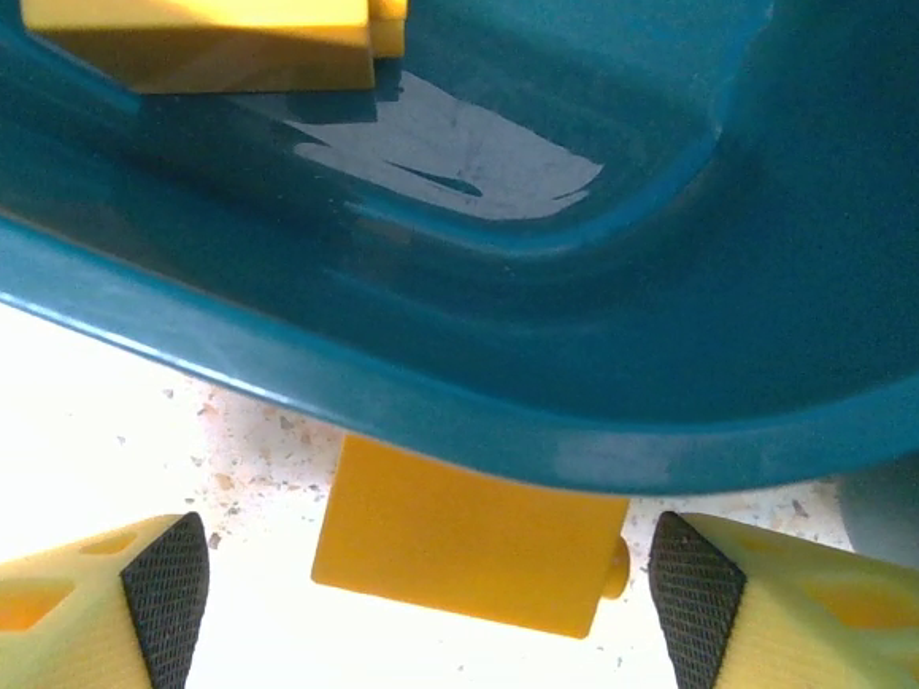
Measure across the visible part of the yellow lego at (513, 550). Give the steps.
Physical size ≈ 4.3 cm
Opposite edges: (327, 508), (628, 576)
Apparent size = √((628 − 327)² + (576 − 508)²) = 309 px
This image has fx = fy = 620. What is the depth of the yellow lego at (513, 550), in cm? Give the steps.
Distance = focal length × physical size / apparent size = 620 × 4.3 / 309 = 8.6 cm
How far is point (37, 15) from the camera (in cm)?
6.8
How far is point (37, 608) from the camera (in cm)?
7.0
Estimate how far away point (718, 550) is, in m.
0.075
